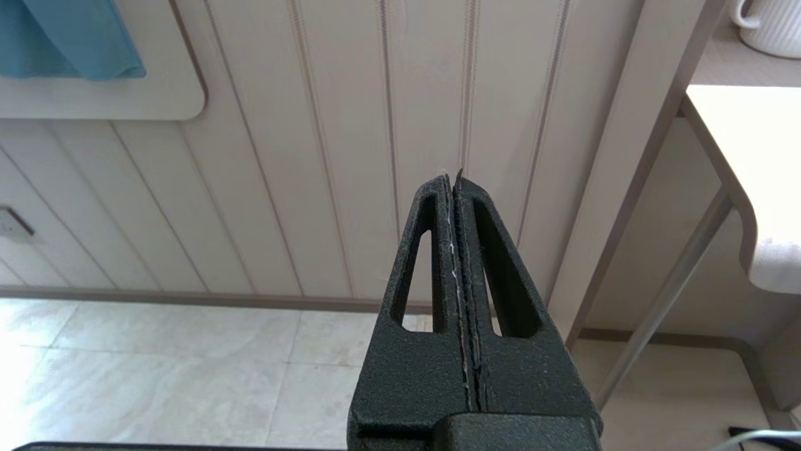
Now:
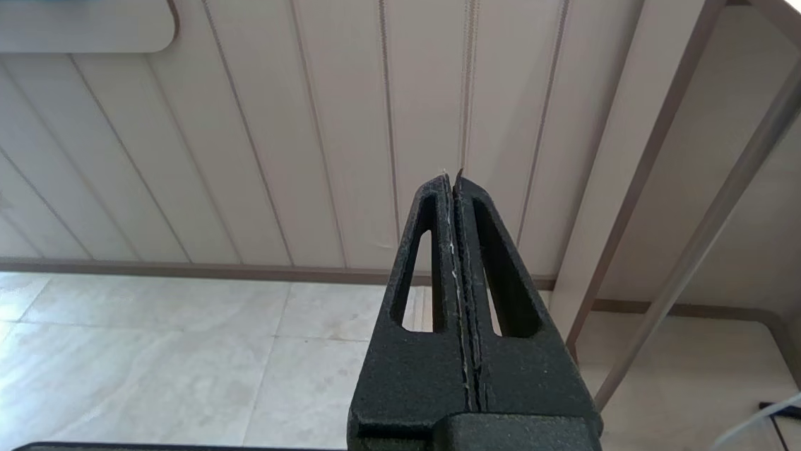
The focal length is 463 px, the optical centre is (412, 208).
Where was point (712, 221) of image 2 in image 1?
[671, 286]
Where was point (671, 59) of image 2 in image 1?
[636, 148]
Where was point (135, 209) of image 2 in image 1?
[160, 246]
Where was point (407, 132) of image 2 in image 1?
[410, 185]
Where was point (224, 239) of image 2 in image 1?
[240, 273]
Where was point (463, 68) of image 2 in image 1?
[460, 133]
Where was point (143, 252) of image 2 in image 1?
[165, 283]
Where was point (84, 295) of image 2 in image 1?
[109, 322]
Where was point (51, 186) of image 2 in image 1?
[83, 227]
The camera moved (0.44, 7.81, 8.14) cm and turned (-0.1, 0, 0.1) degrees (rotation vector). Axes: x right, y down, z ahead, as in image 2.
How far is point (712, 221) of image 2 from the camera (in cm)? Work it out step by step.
Match in image 1: (671, 286)
Lens distortion: small
Corrected for the turn = (671, 286) rotated by (0.1, 0, -0.1) degrees = (671, 285)
Parallax in y = 285 - 221 = 64 px
Pixels from centre = 285 - 208 = 77 px
Depth = (focal length × move down - pixels from centre × move ahead) / parallax = (463 × 7.81 - 77 × 8.14) / 64 = (3616.03 - 626.78) / 64 = 2989.25 / 64 = 46.7 cm
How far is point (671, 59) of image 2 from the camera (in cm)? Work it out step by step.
Match in image 1: (636, 148)
Lens distortion: small
Corrected for the turn = (636, 148) rotated by (0.1, 0, -0.1) degrees = (636, 147)
Parallax in y = 147 - 59 = 88 px
Pixels from centre = 147 - 208 = -61 px
Depth = (focal length × move down - pixels from centre × move ahead) / parallax = (463 × 7.81 - (-61) × 8.14) / 88 = (3616.03 - (-496.54)) / 88 = 4112.57 / 88 = 46.7 cm
